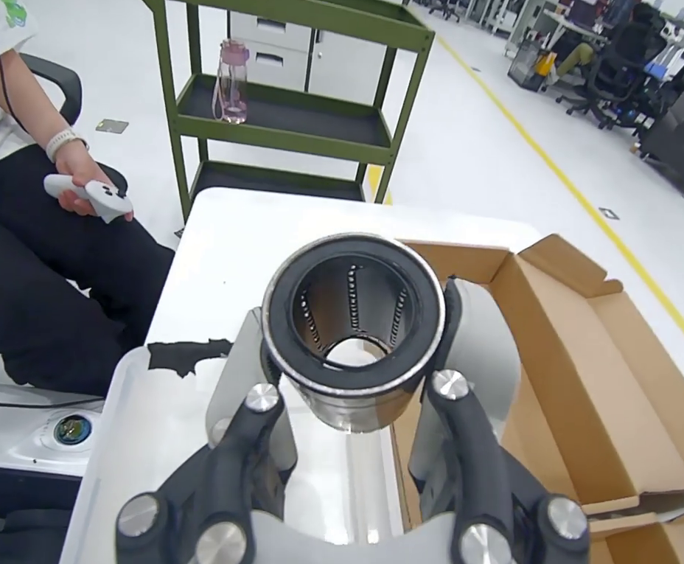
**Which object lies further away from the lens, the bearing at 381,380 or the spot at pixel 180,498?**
bearing at 381,380

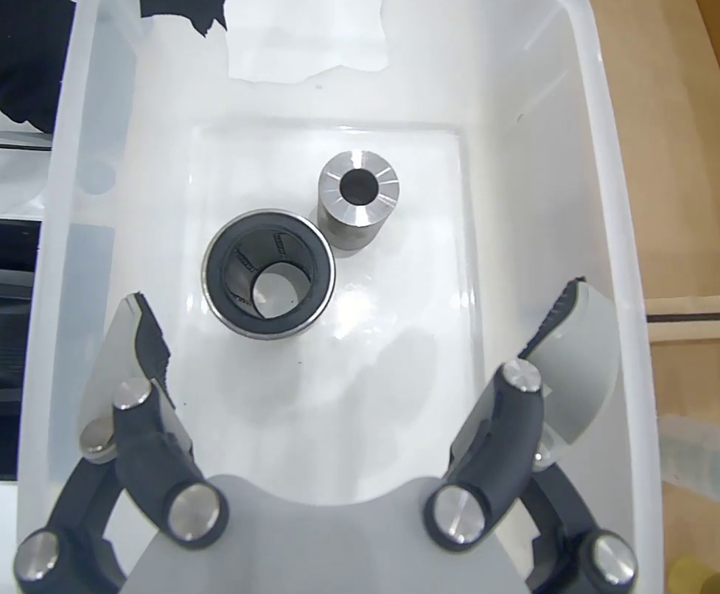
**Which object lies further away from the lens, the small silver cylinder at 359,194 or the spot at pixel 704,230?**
spot at pixel 704,230

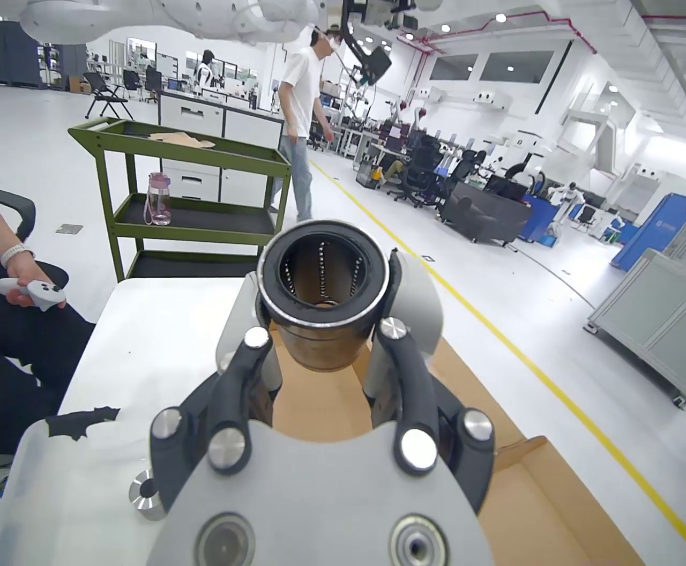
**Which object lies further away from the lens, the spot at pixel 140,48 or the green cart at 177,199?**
spot at pixel 140,48

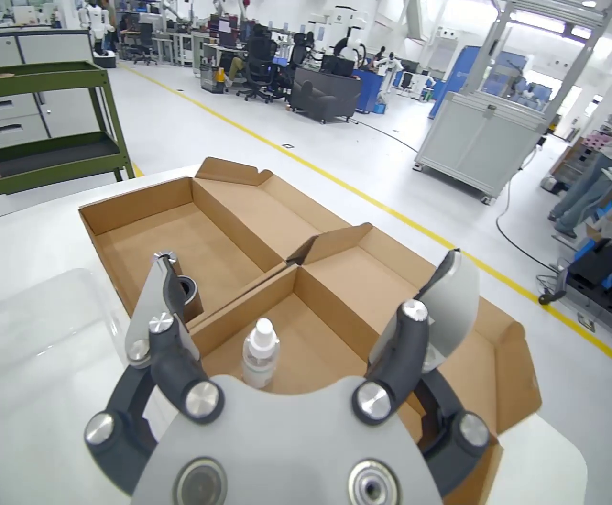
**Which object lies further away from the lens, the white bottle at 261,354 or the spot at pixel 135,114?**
spot at pixel 135,114

